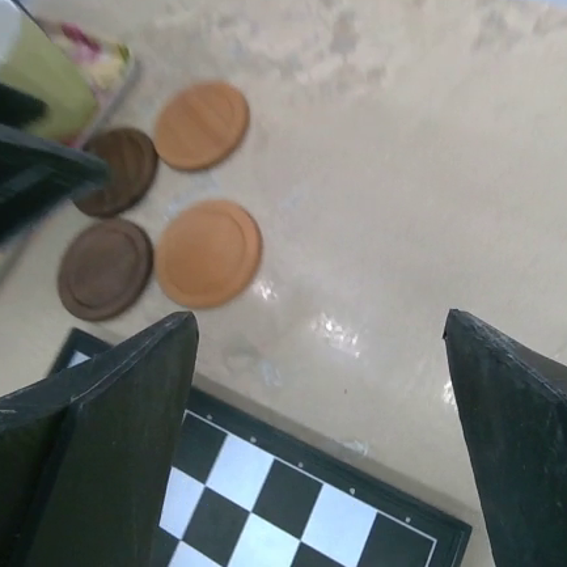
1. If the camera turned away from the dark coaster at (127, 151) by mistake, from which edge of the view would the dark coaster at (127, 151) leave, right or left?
left
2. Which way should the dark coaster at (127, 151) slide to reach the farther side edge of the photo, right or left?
right
